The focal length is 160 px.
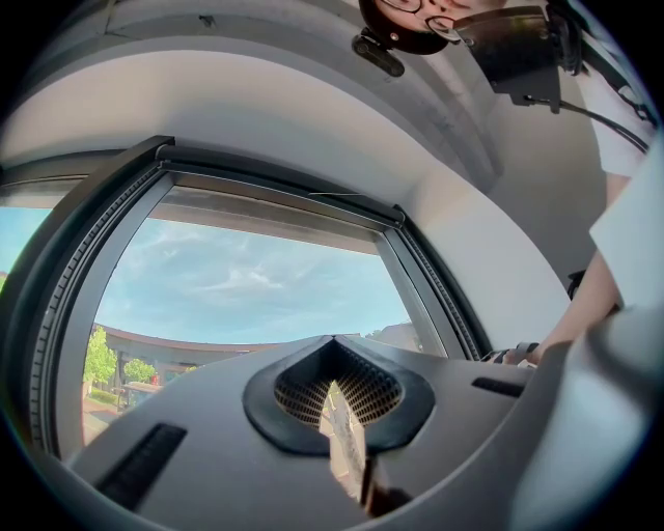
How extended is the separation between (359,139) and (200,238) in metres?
0.559

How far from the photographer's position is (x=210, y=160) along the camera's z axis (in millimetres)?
266

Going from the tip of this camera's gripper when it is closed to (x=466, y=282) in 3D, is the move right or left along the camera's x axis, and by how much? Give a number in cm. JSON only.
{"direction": "right", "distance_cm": 40.7}

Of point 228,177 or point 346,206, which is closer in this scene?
point 228,177

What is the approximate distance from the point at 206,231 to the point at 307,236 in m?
0.330

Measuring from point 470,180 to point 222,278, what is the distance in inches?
33.52

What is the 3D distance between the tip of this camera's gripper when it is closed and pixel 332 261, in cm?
48.4

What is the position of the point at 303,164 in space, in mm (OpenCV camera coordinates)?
(-90, -302, 430)

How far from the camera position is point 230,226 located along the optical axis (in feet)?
1.418

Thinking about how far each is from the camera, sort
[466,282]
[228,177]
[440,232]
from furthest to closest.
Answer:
[440,232] → [466,282] → [228,177]

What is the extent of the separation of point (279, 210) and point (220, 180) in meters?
0.199

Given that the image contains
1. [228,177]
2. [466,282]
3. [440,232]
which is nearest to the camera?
[228,177]

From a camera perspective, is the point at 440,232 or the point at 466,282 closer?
the point at 466,282

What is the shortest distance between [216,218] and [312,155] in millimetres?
349

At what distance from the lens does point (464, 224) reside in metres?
0.419

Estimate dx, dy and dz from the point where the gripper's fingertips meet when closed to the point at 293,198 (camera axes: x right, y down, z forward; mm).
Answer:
(-115, -226, 288)

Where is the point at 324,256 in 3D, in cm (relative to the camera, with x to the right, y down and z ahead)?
(-3.2, -2.2, 57.7)

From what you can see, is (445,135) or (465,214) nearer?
(465,214)

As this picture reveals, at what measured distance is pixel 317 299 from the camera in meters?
0.540

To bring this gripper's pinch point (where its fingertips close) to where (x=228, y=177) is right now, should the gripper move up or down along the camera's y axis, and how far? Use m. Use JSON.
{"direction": "up", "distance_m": 0.245}

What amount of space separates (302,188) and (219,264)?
1.067ft

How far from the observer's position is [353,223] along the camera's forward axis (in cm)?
57.5

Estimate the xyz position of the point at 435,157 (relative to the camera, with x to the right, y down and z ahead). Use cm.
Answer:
(38.8, -40.2, 46.6)

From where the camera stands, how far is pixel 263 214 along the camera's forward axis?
46.7cm

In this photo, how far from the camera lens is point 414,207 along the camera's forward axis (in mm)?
588

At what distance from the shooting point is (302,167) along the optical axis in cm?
43.7

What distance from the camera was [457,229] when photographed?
43.9cm
